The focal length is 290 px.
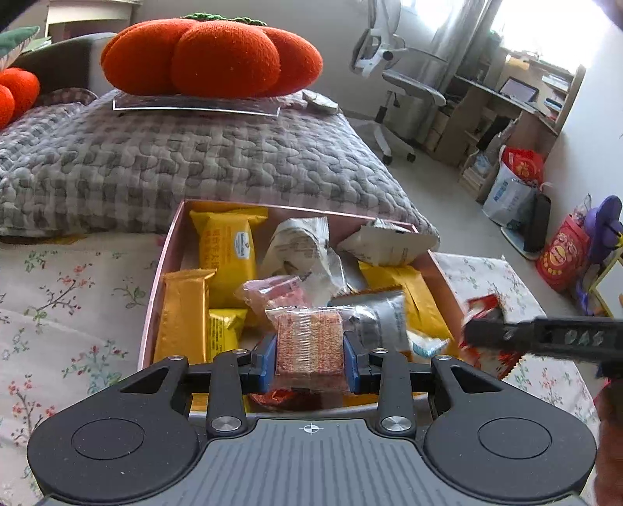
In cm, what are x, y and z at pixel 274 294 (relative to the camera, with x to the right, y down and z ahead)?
(-2.5, 1.7, 19.2)

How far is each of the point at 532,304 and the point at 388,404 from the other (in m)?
0.441

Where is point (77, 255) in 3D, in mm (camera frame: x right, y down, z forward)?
(-222, -12, 209)

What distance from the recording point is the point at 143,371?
8.1cm

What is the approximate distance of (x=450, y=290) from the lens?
246mm

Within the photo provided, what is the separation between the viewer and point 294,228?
226 millimetres

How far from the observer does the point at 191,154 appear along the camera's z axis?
260mm

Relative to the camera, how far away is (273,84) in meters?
0.315

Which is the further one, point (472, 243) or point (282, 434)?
point (472, 243)

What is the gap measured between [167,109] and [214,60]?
104 millimetres

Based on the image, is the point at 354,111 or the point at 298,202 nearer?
the point at 298,202

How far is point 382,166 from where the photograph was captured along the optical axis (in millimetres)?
383

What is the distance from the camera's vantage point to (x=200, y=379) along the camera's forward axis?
0.284 ft

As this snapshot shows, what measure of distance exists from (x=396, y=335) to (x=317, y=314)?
0.057 meters

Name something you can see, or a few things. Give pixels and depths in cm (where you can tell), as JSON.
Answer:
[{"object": "grey quilted cushion", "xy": [175, 155], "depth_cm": 25.3}, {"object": "floral cloth", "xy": [58, 295]}, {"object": "clear-wrapped cracker pack", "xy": [309, 344]}, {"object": "orange plush pumpkin", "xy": [212, 58], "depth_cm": 25.3}, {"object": "pink box", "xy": [161, 272], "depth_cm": 18.4}]

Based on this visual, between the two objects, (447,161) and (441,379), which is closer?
(441,379)

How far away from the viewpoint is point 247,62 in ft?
0.883

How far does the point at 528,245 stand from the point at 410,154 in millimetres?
904
